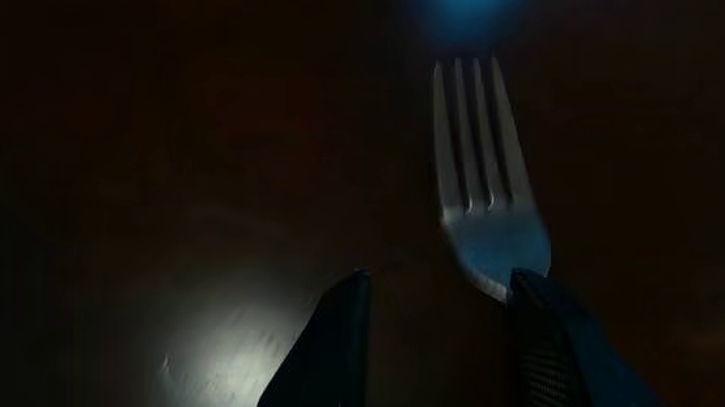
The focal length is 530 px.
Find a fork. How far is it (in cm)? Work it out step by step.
Location: (486, 173)
Opposite edges: (438, 190), (525, 165)
Span in pixels = sqrt((525 - 438)**2 + (190 - 165)**2) = 91 px
True span ~ 2.2 cm
Distance from the camera = focal length * true span / span in pixels = 530 * 2.2 / 91 = 12.8 cm
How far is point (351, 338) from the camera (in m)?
0.083
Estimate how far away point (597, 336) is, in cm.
7.9
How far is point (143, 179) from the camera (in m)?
0.122
